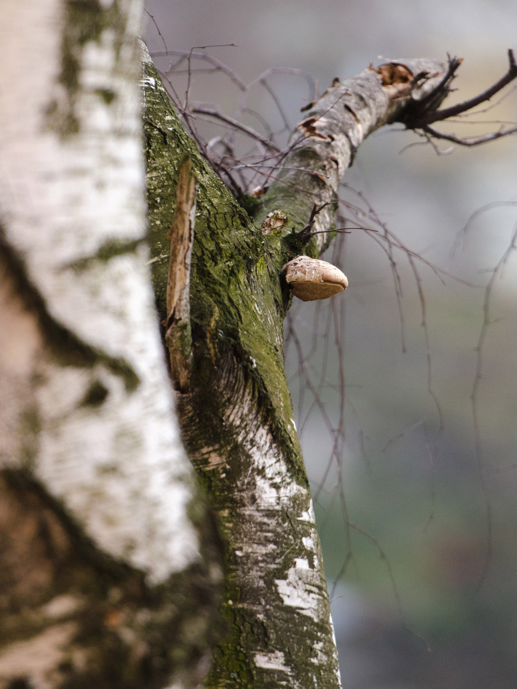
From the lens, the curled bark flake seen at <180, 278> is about 91.3 cm away.
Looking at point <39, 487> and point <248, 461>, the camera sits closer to point <39, 487>.
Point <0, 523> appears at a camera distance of 68.8 cm.
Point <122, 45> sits 74.0 cm from the camera.
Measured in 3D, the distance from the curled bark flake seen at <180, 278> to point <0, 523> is 38.2 cm.
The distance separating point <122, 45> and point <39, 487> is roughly 47.5 cm.
